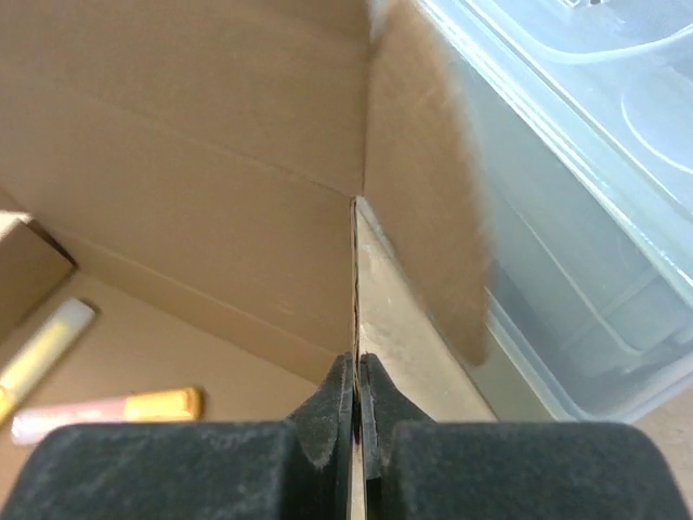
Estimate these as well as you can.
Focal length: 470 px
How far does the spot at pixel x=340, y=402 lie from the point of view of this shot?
9.7 cm
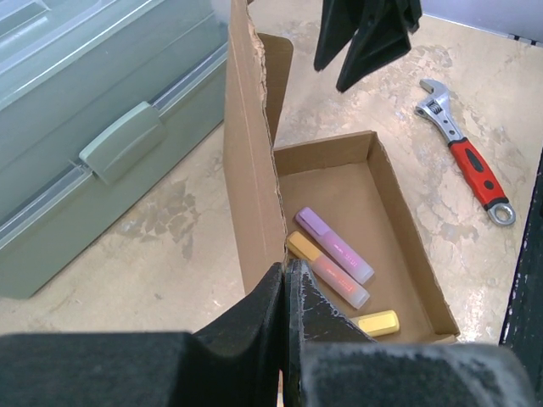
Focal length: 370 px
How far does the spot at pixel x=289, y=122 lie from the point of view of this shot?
54.5 cm
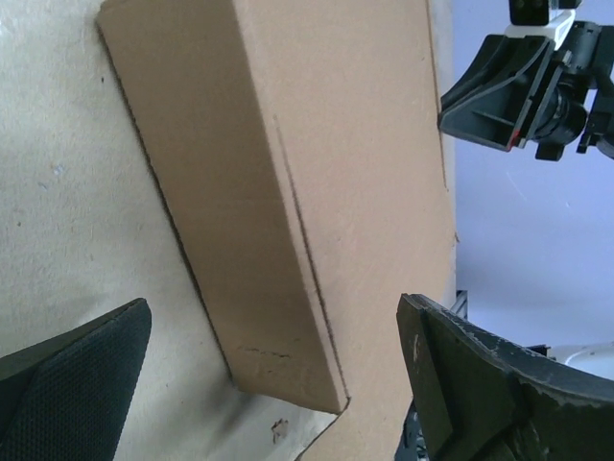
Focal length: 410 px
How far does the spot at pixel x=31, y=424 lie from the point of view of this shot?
7.9 cm
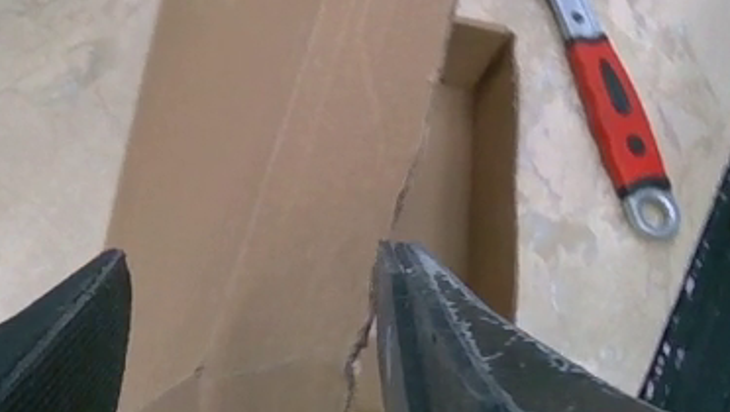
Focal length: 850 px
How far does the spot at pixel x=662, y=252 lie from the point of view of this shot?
51.1 cm
